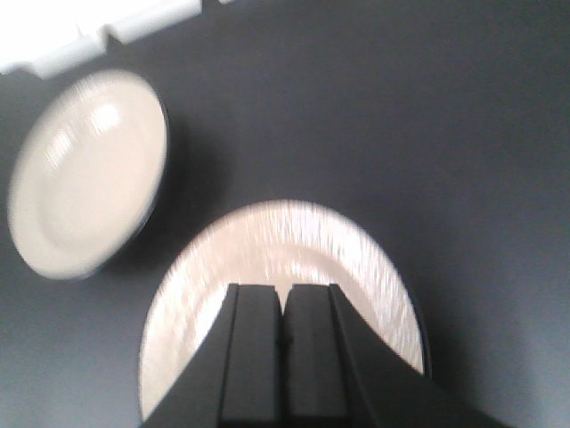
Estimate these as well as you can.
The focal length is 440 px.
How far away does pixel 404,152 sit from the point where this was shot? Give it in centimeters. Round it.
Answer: 37 cm.
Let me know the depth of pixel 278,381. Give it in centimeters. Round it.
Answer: 8 cm.
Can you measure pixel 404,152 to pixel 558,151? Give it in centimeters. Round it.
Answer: 11 cm.
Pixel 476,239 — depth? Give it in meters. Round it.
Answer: 0.32 m.
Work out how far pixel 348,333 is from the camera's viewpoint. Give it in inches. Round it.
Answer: 4 in.
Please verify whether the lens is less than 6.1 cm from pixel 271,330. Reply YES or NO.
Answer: NO.
